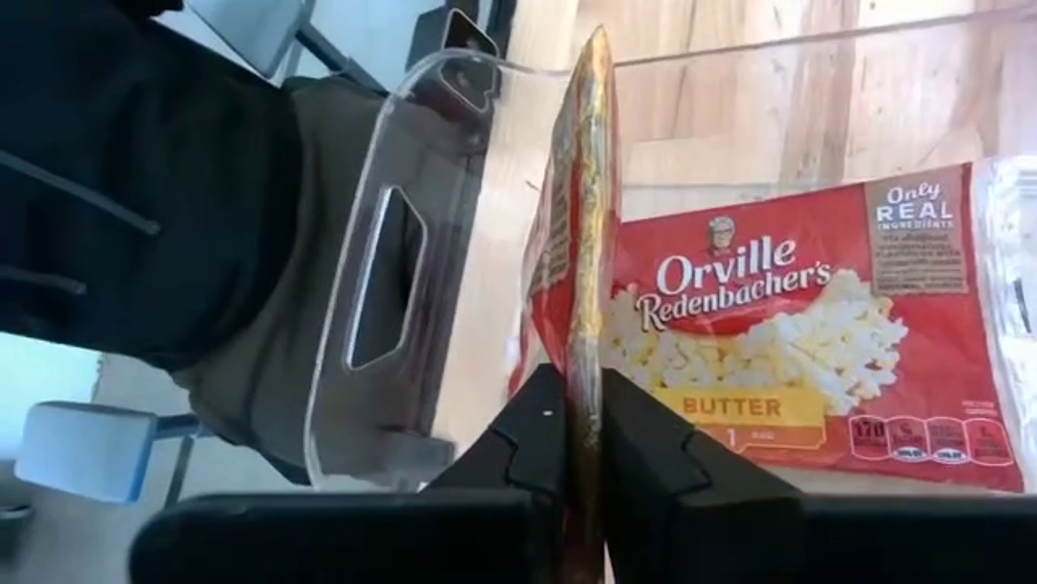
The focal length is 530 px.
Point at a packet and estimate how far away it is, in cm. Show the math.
Location: (815, 315)
Opposite edges: (819, 192), (819, 468)
Size in pixels = 468 − 192 = 276 px
True size ≈ 9.9 cm
Distance from the camera = focal length × true size / size in pixels = 530 × 9.9 / 276 = 19.0 cm
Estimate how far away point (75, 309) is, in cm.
49.2
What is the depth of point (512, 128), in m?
0.305
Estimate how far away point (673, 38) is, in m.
0.264
